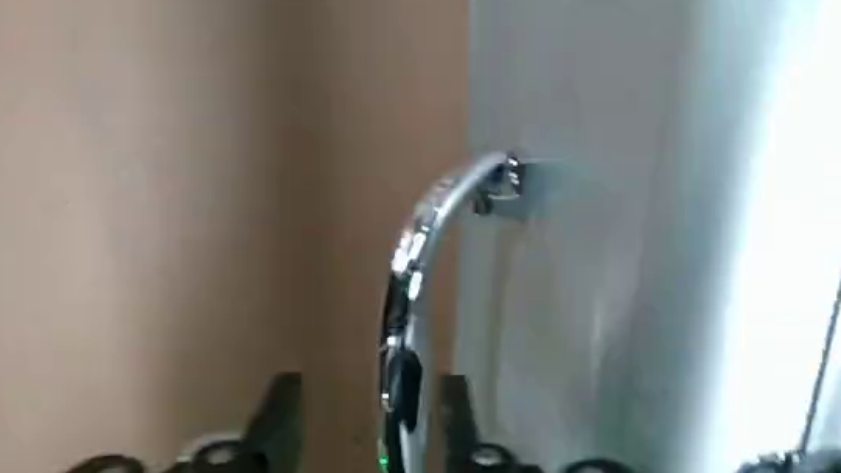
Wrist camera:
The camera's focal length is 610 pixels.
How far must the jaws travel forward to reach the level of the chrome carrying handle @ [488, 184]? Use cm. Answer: 8.6
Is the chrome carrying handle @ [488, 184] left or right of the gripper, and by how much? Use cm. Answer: right by 4.0
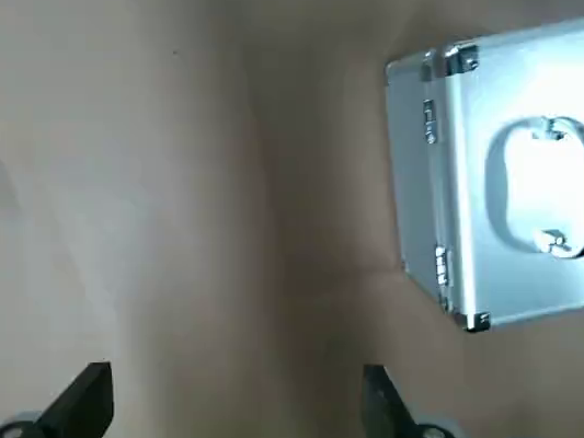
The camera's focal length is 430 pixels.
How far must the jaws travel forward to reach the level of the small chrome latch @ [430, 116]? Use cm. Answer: 22.4
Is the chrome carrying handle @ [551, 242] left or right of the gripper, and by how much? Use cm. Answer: right by 24.6
